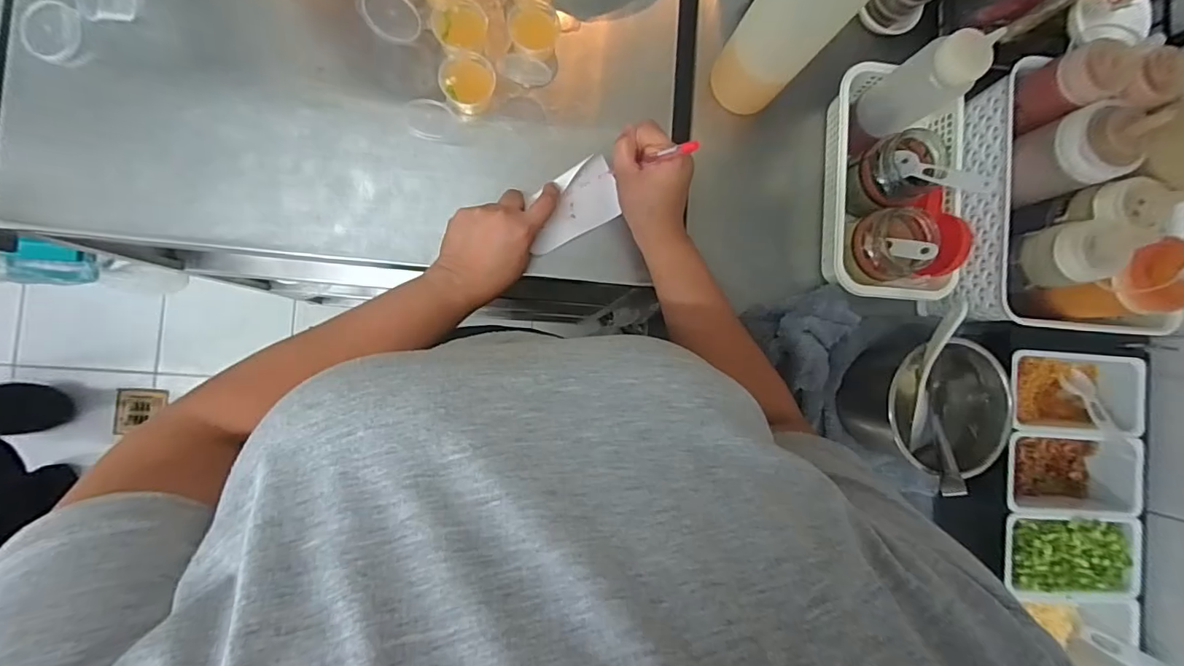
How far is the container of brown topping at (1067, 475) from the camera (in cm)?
48.3
